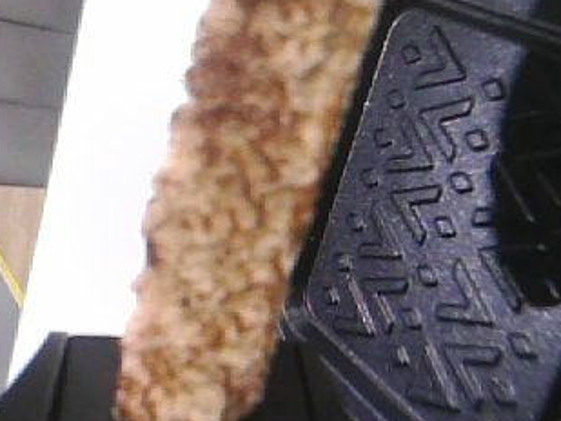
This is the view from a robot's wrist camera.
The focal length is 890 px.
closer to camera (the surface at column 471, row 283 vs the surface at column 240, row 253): surface at column 240, row 253
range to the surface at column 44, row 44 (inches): 51.0
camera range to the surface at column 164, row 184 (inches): 3.5
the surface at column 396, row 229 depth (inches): 10.1
